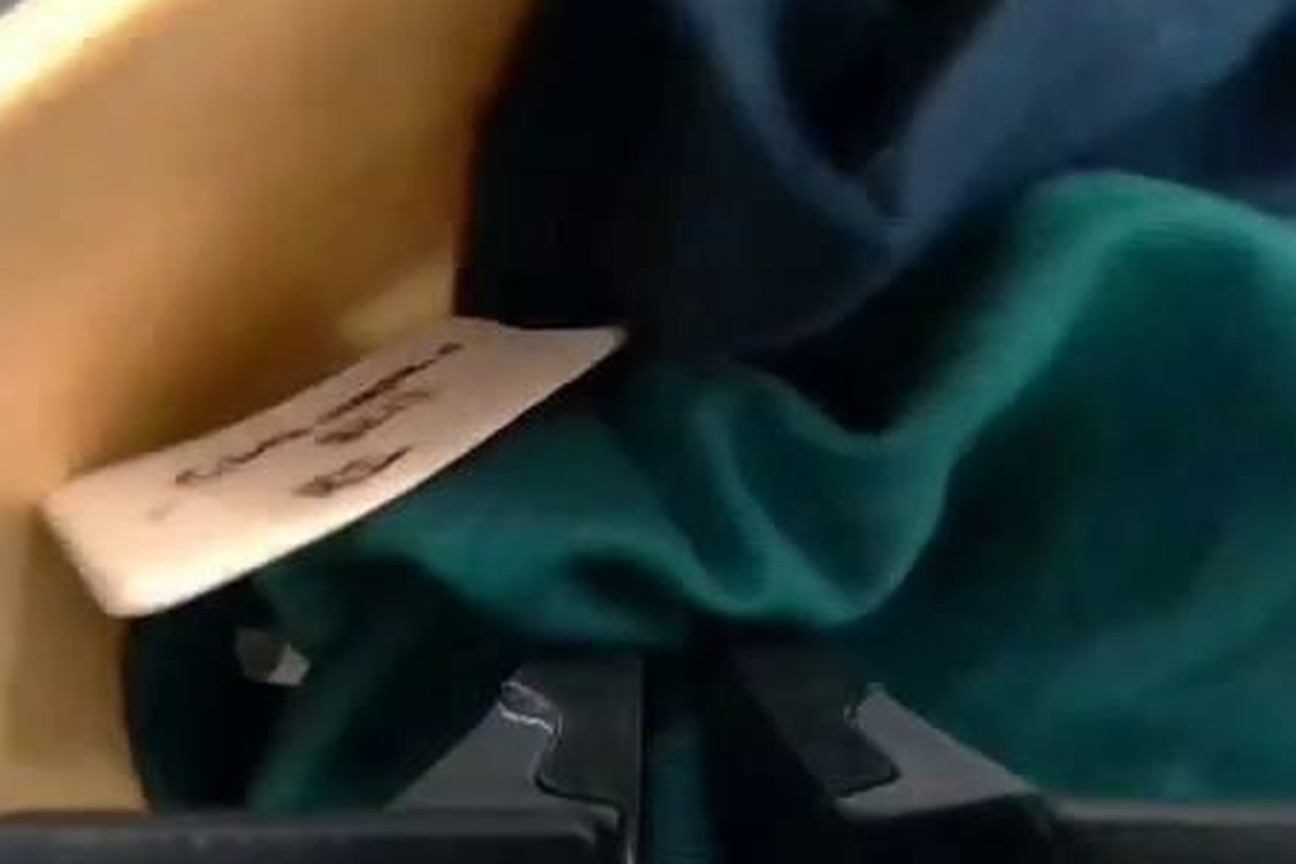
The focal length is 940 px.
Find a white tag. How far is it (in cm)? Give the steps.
Pixel: (177, 519)
Edge pixels: (76, 563), (616, 331)
Size in the image = sqrt((616 - 76)^2 + (563 - 331)^2) = 588 px
Actual size ≈ 5.4 cm
Distance from the camera = focal length * actual size / size in the image = 940 * 5.4 / 588 = 8.6 cm
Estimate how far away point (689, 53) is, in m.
0.08
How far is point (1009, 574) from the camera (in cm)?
10.2
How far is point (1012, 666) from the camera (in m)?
0.10
